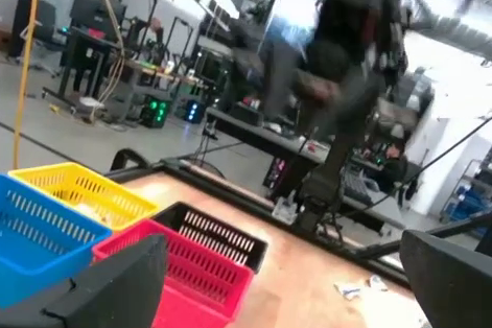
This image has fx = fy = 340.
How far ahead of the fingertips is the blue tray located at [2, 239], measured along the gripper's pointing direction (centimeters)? Close to 21.7 centimeters.
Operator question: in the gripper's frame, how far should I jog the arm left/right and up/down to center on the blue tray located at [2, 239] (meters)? Move 0.274 meters left and 0.122 meters down.
